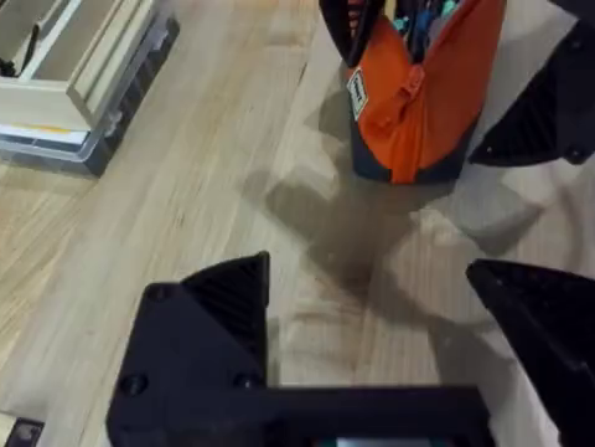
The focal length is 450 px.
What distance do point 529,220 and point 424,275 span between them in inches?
3.33

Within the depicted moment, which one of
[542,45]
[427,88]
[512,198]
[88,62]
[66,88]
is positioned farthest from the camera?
[542,45]

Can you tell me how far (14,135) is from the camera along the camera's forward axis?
34.8 cm

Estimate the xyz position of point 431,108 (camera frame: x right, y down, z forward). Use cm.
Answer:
(8.2, -7.0, 28.3)

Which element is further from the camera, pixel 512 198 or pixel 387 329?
pixel 512 198

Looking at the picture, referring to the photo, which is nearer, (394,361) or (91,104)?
(394,361)

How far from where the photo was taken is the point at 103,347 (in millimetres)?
296

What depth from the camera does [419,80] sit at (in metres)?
0.27

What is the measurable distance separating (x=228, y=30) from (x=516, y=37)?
0.860 ft

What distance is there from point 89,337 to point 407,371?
0.21 metres

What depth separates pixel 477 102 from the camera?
0.32m

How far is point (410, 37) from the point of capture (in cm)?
36.0

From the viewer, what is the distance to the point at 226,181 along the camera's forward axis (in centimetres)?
35.4

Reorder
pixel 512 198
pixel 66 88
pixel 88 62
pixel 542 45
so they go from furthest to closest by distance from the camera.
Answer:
pixel 542 45 > pixel 88 62 > pixel 512 198 > pixel 66 88

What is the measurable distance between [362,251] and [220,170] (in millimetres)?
131

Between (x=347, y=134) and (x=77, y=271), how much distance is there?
0.23m

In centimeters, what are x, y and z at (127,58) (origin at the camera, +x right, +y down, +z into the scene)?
(-14.3, -13.8, 37.3)

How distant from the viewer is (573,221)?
0.32 metres

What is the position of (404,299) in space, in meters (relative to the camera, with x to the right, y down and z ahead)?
(0.070, 0.050, 0.297)

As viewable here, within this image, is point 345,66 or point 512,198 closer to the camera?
point 512,198

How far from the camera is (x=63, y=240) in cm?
33.9

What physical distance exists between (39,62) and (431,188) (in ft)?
0.99

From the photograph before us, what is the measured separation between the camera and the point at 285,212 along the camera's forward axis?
1.101 feet
